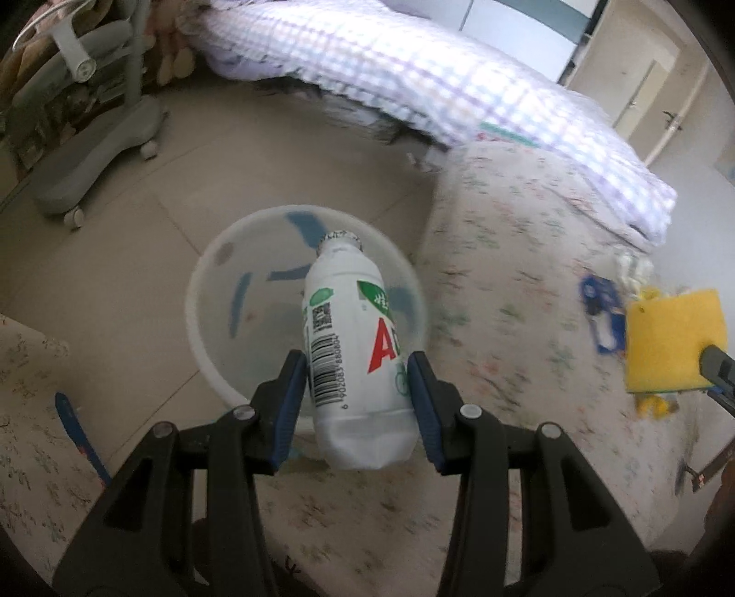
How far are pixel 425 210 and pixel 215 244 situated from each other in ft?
2.096

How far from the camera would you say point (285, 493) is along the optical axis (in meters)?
0.249

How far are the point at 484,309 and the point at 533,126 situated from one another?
40.4cm

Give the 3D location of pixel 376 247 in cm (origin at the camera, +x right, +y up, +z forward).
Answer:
(1.8, 3.7, 25.1)

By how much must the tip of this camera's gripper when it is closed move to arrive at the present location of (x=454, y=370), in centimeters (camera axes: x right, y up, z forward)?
(7.1, -2.5, 6.2)

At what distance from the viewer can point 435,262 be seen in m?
0.288

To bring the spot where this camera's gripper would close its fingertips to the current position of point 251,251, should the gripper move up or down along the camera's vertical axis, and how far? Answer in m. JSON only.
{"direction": "up", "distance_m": 0.069}

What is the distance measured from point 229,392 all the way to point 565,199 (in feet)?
1.600

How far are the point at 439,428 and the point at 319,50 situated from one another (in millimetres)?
766

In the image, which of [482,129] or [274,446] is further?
[482,129]

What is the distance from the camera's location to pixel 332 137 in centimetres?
82.5

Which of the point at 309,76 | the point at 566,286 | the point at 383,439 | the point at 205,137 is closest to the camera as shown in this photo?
the point at 383,439

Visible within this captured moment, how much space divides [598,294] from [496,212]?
15.6 cm

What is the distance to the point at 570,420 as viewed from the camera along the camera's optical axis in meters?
0.176

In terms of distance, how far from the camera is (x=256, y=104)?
0.874 metres

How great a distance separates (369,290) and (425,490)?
14.0 centimetres

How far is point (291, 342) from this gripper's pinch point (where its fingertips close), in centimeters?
25.1

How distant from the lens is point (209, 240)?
0.551 meters

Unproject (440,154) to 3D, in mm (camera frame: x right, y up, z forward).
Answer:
(273, 439, 820)

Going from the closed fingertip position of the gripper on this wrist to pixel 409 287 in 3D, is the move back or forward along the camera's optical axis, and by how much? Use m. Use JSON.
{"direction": "forward", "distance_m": 0.104}

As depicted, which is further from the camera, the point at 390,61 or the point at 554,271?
the point at 390,61

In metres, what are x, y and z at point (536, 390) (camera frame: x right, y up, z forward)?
(0.147, -0.082, 0.186)

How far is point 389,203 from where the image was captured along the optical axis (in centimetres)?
71.7

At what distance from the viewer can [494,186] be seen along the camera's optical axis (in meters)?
0.311

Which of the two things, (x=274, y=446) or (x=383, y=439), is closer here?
(x=274, y=446)

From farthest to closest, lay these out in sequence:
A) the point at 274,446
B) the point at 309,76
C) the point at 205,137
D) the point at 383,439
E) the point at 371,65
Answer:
1. the point at 205,137
2. the point at 309,76
3. the point at 371,65
4. the point at 383,439
5. the point at 274,446

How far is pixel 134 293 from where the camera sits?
1.491 feet
